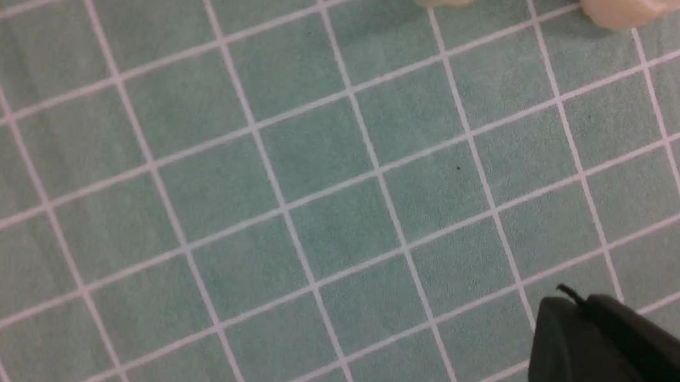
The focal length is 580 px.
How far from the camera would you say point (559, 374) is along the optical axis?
0.10 m

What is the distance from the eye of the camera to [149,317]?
0.894 ft

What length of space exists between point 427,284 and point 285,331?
0.241 ft

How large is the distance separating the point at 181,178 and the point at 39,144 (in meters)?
0.06

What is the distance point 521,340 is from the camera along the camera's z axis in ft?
0.96

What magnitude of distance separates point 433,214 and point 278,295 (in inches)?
3.35

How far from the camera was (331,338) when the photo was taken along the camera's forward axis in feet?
0.93

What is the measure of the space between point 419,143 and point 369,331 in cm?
9.6

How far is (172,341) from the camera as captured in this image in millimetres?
274

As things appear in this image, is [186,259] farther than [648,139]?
No

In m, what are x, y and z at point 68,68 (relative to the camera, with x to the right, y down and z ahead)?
(-0.120, -0.055, 0.261)

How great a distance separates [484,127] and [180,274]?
0.16 metres

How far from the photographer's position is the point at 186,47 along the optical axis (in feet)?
0.87

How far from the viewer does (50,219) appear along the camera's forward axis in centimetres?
26.4

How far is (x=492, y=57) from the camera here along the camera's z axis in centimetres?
28.3

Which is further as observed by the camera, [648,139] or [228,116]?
[648,139]

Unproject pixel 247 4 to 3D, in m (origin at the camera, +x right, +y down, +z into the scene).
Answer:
(-0.042, -0.086, 0.268)

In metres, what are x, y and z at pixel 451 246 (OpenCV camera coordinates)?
(0.055, 0.028, 0.286)

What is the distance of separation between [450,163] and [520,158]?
0.04 meters

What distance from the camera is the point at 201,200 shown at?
27.1 cm
